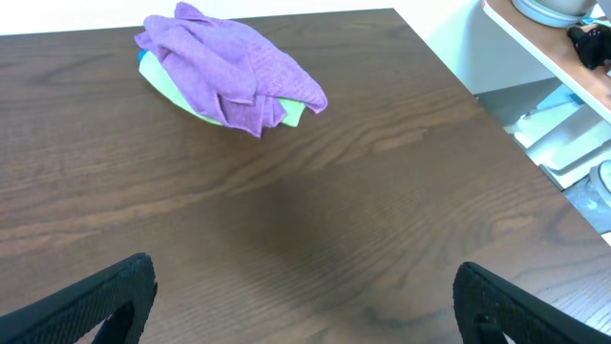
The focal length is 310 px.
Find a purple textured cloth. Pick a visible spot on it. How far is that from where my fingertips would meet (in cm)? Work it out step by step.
Where the fingertips would meet: at (302, 284), depth ≈ 9.5 cm
Purple textured cloth: at (227, 67), depth ≈ 36.9 cm
Forward = object depth − fingertip depth = 36.9 − 9.5 = 27.4 cm
Right of the fingertips ≈ -8.9 cm
Down from the fingertips ≈ -15.8 cm
Straight-line distance = √(forward² + right² + down²) = √(27.4² + (-8.9)² + (-15.8)²) = 32.9 cm
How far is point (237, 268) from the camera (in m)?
0.335
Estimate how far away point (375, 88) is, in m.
0.546
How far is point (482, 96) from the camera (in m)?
1.451
